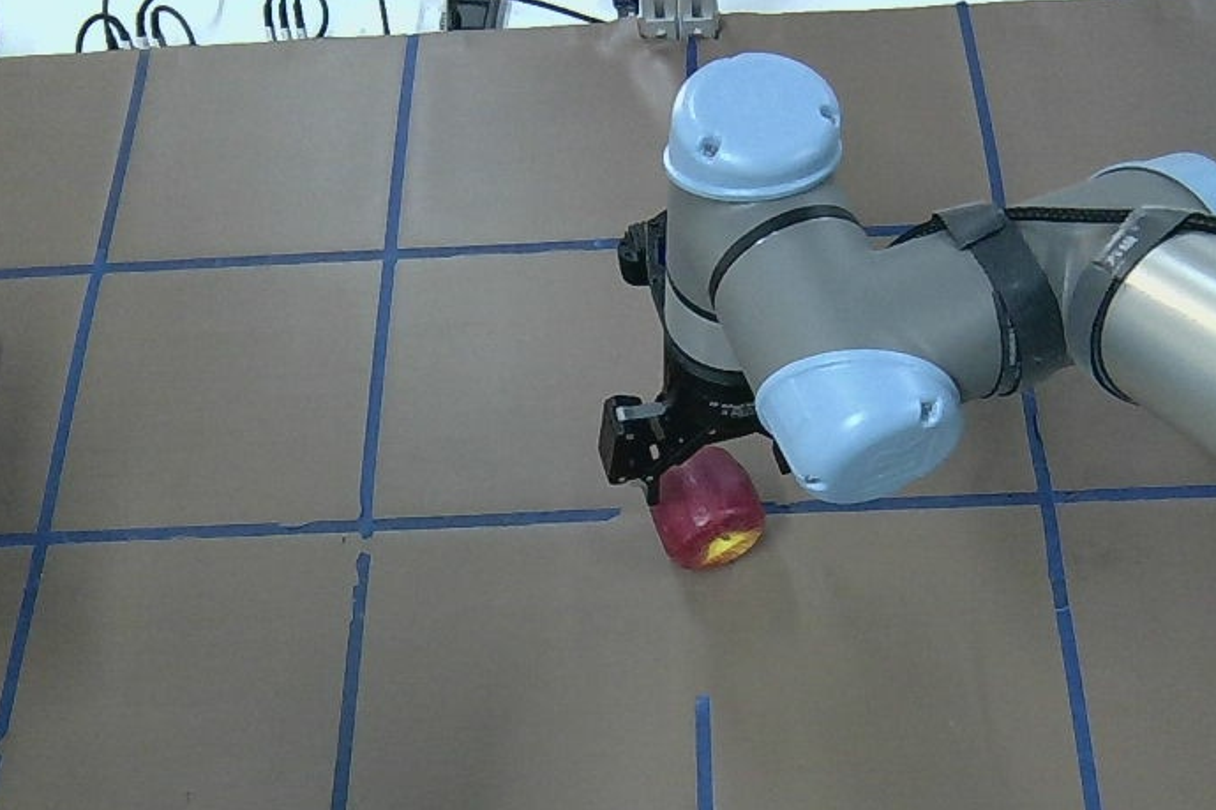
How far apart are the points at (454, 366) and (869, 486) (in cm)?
50.1
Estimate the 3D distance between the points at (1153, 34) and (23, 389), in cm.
96.6
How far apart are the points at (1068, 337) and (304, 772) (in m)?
0.571
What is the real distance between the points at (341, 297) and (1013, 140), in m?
0.557
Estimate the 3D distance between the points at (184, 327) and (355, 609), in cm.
29.3
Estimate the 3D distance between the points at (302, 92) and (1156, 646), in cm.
83.1
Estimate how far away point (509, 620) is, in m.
0.862
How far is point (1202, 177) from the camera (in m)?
0.505
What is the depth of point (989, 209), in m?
0.503
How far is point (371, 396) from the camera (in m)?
0.940
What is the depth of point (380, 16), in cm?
119.4
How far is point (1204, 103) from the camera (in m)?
1.006
